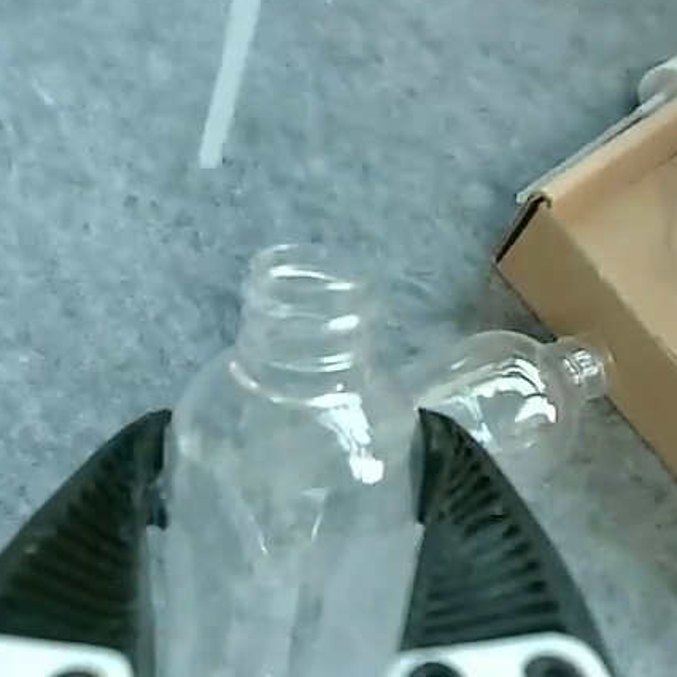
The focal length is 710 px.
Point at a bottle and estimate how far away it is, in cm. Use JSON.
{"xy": [293, 453], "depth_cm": 11.8}
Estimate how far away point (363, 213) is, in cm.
25.1
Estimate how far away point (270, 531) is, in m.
0.120
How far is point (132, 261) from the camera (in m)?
0.236
